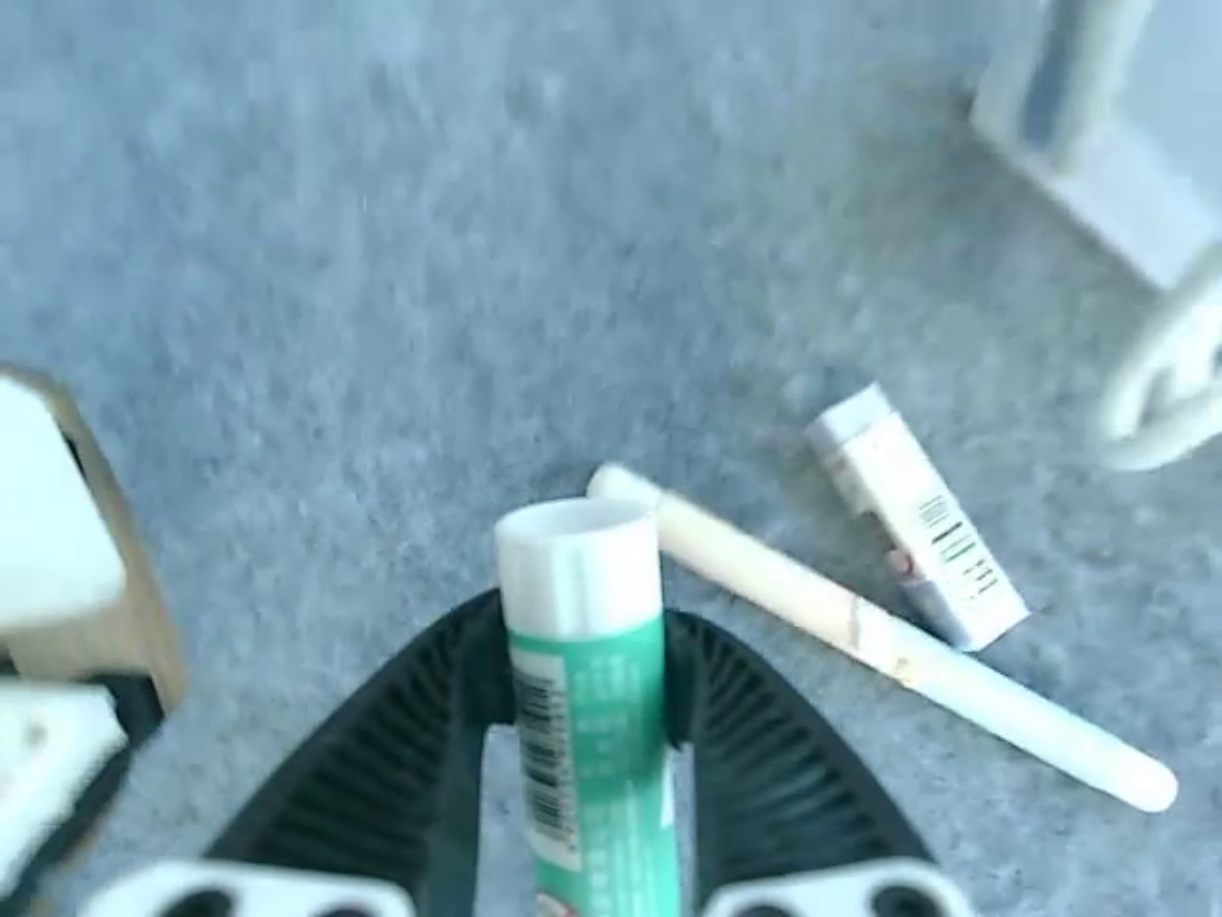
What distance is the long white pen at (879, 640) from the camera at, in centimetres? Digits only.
18.3
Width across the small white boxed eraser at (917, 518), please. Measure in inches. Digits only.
0.7
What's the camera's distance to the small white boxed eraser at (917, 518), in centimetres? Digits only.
18.3
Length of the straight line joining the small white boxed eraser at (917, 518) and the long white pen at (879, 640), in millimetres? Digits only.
27
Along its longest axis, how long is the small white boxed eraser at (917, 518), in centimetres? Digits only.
5.9
